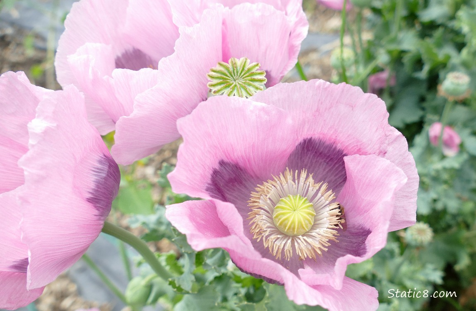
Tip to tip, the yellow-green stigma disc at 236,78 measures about 0.022 m.
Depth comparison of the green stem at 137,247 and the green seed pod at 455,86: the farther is the green seed pod.
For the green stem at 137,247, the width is 0.005 m.
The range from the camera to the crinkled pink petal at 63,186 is 0.244 m.
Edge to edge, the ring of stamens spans 0.039 m.
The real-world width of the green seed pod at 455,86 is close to 0.023 m.
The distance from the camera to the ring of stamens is 0.299 m.
